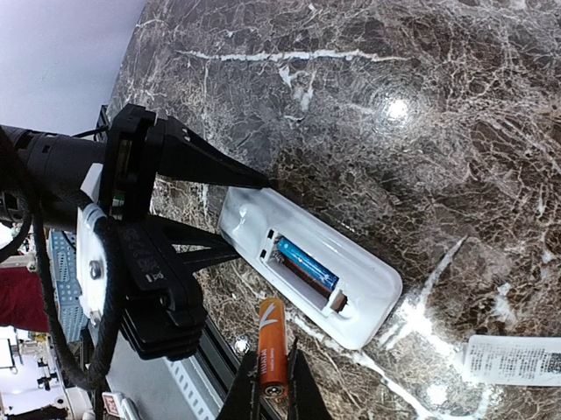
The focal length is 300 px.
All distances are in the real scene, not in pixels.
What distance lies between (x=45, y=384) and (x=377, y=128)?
139.66 inches

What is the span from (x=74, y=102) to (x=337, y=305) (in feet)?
2.10

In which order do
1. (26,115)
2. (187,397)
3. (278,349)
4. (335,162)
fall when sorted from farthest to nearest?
1. (26,115)
2. (187,397)
3. (335,162)
4. (278,349)

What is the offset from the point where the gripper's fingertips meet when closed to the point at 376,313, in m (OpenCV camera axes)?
(0.049, -0.003, 0.037)

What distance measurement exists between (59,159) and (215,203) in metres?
0.14

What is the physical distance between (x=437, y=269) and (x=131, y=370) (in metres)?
0.47

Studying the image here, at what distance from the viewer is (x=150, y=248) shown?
101 millimetres

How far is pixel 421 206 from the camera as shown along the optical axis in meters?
0.13

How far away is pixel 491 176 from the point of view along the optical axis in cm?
10.9

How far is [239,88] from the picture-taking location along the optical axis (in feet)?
0.75

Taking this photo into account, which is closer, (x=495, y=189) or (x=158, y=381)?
(x=495, y=189)

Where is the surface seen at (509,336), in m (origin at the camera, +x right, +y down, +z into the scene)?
(0.107, 0.057, 0.098)

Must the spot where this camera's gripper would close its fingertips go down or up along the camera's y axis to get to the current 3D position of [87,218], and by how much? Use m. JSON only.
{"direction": "up", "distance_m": 0.049}

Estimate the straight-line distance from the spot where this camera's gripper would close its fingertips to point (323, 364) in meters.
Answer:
0.09

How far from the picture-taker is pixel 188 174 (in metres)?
0.15

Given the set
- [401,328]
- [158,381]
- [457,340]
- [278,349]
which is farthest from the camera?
[158,381]

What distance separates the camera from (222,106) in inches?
9.61

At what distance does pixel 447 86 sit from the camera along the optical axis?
0.12 meters

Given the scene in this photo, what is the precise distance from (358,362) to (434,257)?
75 millimetres

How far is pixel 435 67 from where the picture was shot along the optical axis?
0.12m

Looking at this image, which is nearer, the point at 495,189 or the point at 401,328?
the point at 495,189

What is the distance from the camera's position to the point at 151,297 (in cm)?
8.7

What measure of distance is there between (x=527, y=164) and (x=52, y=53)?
2.244 ft

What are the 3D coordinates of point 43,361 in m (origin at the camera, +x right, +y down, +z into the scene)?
(-2.336, 1.543, 2.171)

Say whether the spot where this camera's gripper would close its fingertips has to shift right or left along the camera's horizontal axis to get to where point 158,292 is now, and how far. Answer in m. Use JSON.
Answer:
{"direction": "left", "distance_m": 0.036}

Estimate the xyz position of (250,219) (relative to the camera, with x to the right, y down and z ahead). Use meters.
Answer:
(-0.014, 0.005, 0.185)

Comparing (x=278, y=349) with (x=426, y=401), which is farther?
(x=426, y=401)
